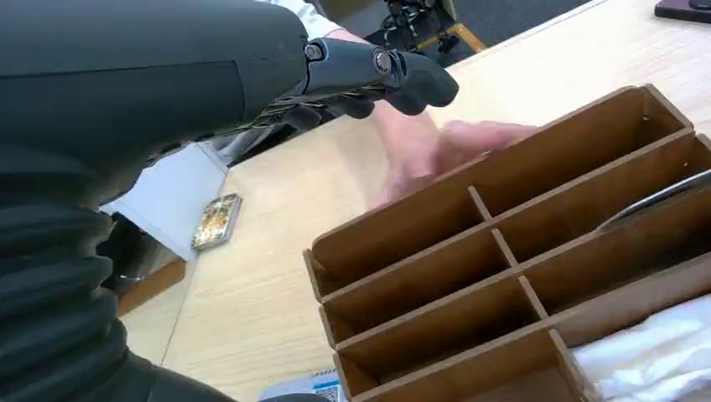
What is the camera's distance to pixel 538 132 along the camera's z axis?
0.646ft

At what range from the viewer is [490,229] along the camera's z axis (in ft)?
0.63

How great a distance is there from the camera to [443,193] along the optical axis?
214 millimetres

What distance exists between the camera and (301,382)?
11.78 inches
